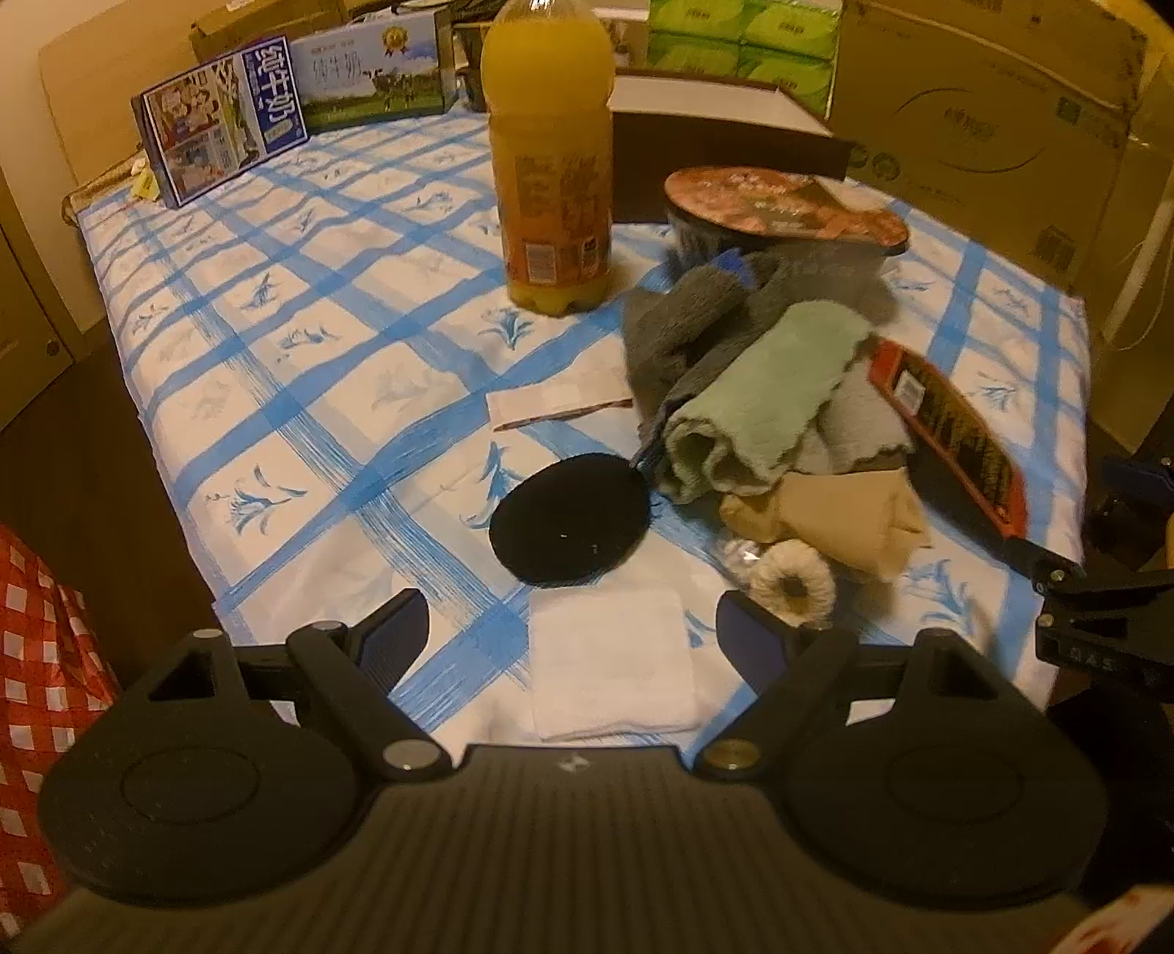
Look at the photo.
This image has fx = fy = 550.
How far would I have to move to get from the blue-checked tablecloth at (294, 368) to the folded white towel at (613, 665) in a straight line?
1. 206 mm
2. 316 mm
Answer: 2.
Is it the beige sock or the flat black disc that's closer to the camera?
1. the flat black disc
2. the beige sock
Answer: 2.
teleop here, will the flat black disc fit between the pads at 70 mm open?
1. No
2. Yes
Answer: 1.
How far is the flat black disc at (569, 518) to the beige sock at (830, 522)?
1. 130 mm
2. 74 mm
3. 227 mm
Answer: 1.
